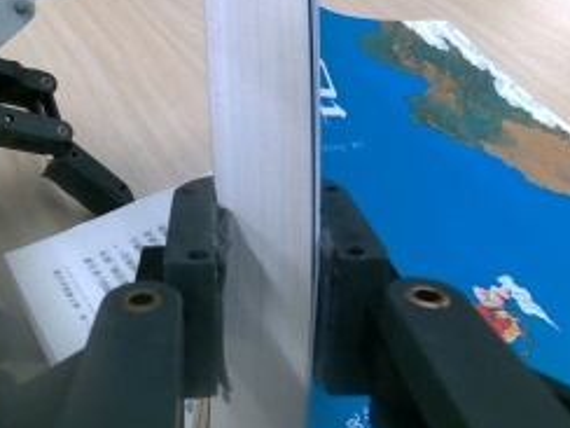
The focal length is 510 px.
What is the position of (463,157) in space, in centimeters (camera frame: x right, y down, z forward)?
(9.1, -2.9, 27.7)

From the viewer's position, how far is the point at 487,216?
258 millimetres

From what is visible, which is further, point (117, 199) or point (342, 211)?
point (117, 199)

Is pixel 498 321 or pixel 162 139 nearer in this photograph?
pixel 498 321

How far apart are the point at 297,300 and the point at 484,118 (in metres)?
0.241

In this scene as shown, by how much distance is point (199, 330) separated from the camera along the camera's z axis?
0.257ft

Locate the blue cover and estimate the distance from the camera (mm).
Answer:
(398,185), 263 mm

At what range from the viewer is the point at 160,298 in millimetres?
70

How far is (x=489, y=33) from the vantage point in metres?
0.341

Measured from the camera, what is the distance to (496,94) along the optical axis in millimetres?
306

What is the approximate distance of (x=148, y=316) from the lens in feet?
0.214

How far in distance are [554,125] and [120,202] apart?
0.236 metres

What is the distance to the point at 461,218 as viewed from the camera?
255 millimetres

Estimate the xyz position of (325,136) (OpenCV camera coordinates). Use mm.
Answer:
(21, -42, 277)

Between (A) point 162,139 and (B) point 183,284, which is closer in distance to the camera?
(B) point 183,284

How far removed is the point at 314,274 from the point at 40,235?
185mm

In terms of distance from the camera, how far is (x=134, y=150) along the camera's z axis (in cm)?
26.2

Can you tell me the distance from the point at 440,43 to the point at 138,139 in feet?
0.650
